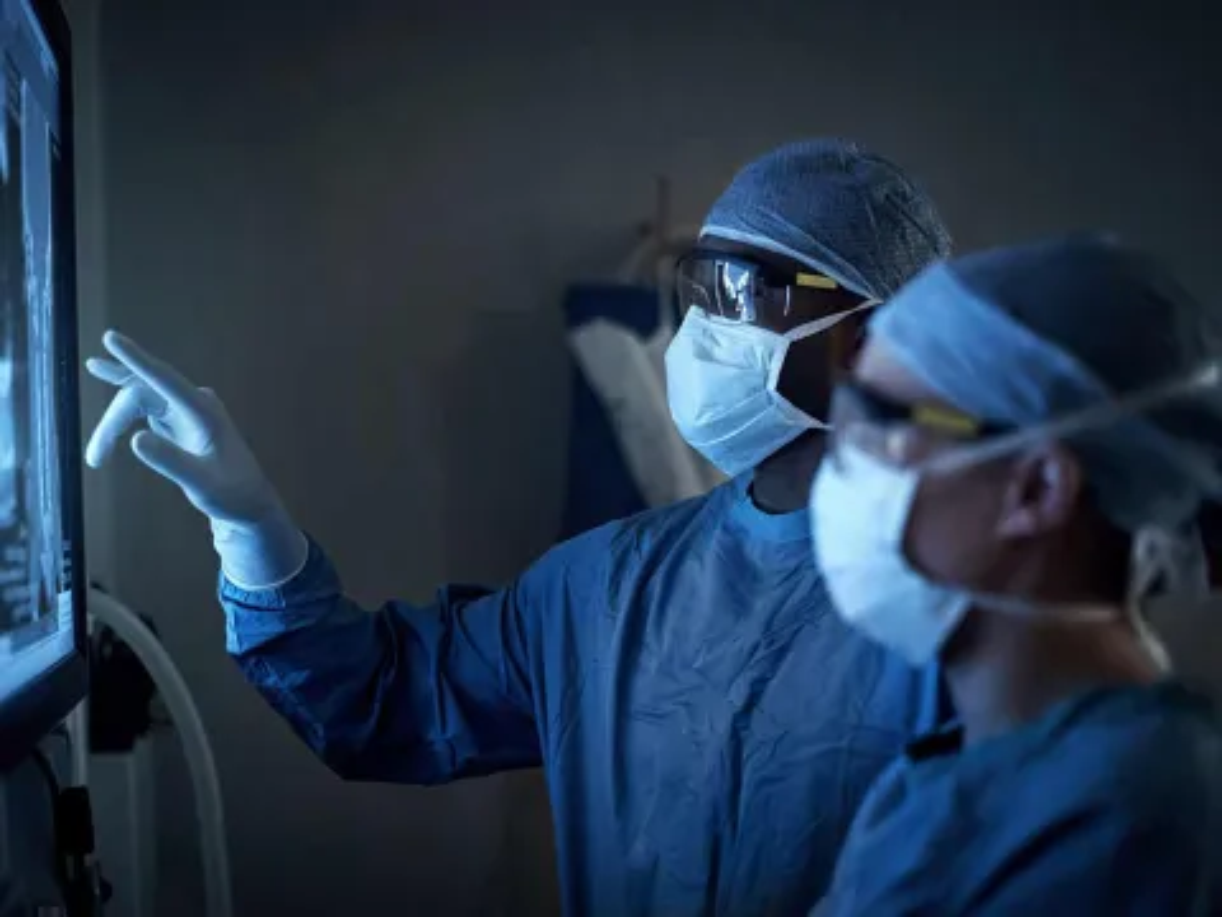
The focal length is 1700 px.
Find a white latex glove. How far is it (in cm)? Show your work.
Position in the image: (197, 462)
Endpoints: (103, 340), (294, 574)
Size in the image = √((294 - 103)² + (574 - 340)²) = 302 px
Real size ≈ 23.1 cm
Distance = focal length × real size / size in the image = 1700 × 23.1 / 302 = 130.0 cm
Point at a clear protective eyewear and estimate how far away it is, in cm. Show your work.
Position in the image: (742, 286)
Endpoints: (675, 281), (841, 289)
Size in the image = √((841 - 675)² + (289 - 281)²) = 166 px
Real size ≈ 13.3 cm
Distance = focal length × real size / size in the image = 1700 × 13.3 / 166 = 136.2 cm
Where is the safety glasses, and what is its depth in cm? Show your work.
Position in the image: (902, 426)
Endpoints: (831, 416), (1011, 431)
Size in the image = √((1011 - 831)² + (431 - 416)²) = 181 px
Real size ≈ 11.2 cm
Distance = focal length × real size / size in the image = 1700 × 11.2 / 181 = 105.2 cm
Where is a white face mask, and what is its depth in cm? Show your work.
Position in the image: (879, 556)
Endpoints: (838, 447), (925, 663)
Size in the image = √((925 - 838)² + (663 - 447)²) = 233 px
Real size ≈ 14.6 cm
Distance = focal length × real size / size in the image = 1700 × 14.6 / 233 = 106.5 cm
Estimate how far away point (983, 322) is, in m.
1.02
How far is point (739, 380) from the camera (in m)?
1.36
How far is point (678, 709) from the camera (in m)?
1.31
